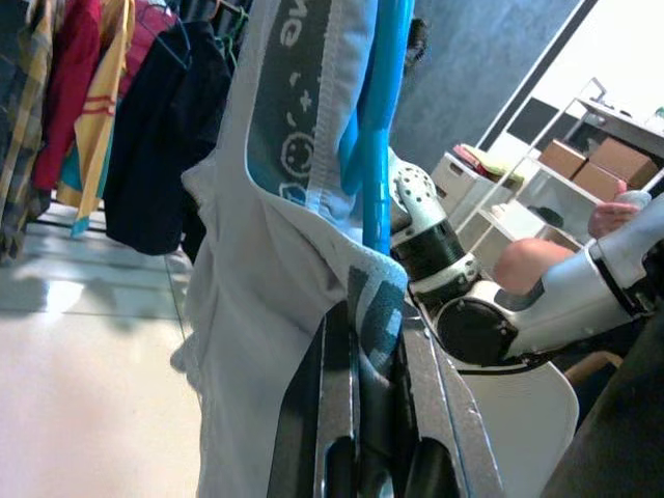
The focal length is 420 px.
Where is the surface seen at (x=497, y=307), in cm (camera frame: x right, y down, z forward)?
(15.1, 5.4, 38.6)

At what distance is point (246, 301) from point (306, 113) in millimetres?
59

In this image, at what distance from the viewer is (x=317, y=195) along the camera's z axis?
0.363 ft

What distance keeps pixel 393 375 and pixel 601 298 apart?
33.1 centimetres

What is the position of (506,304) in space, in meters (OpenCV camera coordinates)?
(0.160, 0.052, 0.387)

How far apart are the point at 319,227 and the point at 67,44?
1003 millimetres

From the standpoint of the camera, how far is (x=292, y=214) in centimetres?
10.3

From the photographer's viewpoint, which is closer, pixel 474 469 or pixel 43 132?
pixel 474 469

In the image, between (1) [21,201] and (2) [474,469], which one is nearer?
(2) [474,469]

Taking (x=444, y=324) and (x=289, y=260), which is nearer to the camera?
(x=289, y=260)

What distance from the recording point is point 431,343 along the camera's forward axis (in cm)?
7.7

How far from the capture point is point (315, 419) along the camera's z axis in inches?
2.62

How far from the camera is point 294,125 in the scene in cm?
11.2

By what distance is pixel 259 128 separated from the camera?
0.118 m

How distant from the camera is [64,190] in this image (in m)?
0.984

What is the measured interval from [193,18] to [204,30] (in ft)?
0.212

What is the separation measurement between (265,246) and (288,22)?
0.199 ft

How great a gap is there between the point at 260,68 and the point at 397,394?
9.3 centimetres

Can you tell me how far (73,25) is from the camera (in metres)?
0.835

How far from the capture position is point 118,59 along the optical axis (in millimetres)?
843

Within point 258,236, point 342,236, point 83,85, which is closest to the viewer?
point 342,236

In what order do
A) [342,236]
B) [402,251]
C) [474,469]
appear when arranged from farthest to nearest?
[402,251], [342,236], [474,469]

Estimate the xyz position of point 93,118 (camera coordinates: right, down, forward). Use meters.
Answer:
(-0.505, -0.274, 0.884)
